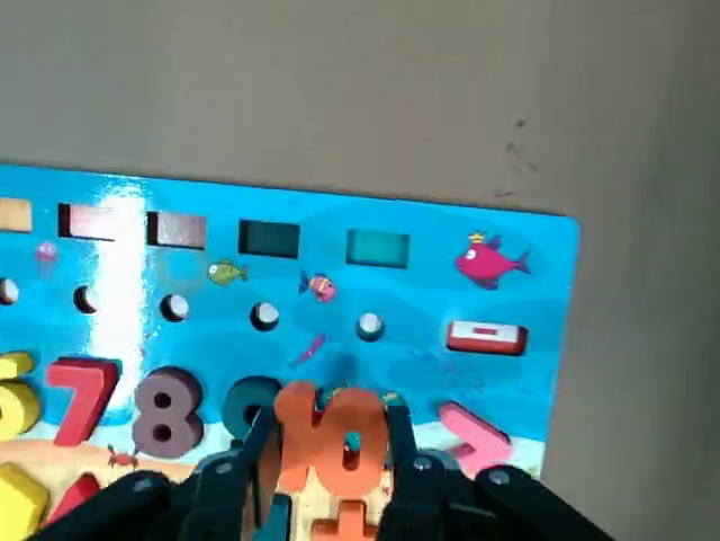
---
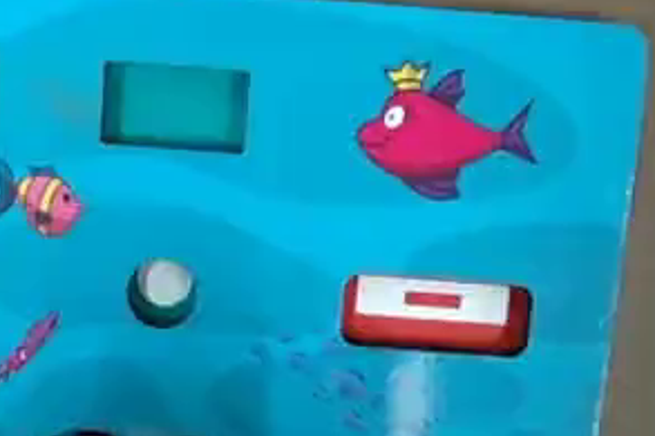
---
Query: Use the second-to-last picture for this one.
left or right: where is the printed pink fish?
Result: Right
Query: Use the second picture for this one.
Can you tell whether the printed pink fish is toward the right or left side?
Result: Left
